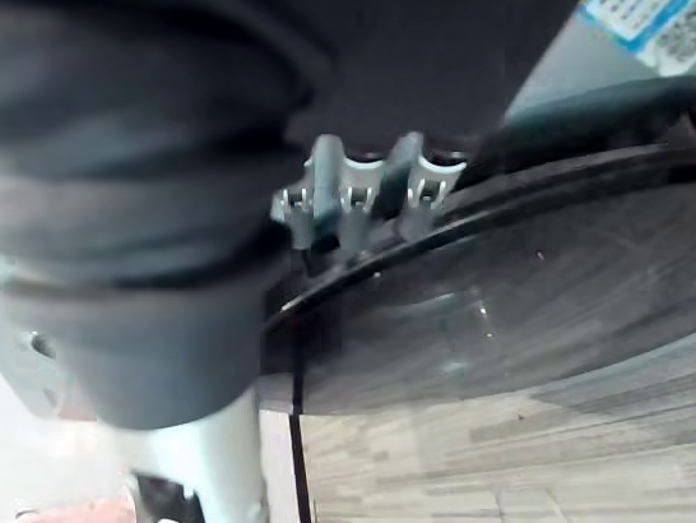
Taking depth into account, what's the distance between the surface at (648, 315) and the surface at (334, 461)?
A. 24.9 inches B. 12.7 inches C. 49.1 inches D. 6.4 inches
C.
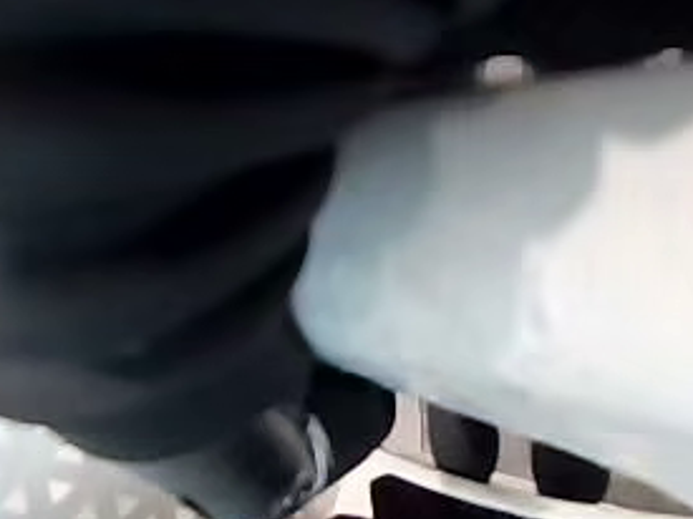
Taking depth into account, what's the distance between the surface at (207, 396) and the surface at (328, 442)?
0.9 inches
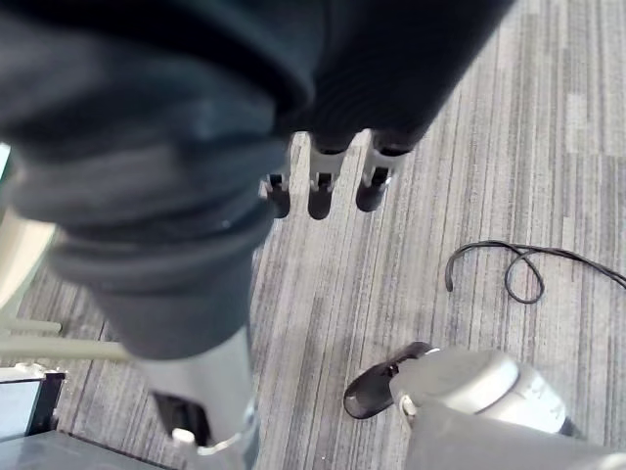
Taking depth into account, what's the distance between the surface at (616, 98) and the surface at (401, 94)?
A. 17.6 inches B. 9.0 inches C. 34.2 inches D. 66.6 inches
C.
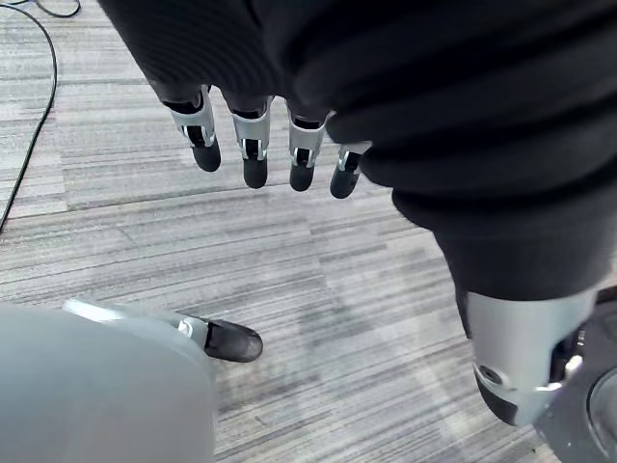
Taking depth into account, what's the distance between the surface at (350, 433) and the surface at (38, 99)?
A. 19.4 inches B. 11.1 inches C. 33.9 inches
C.
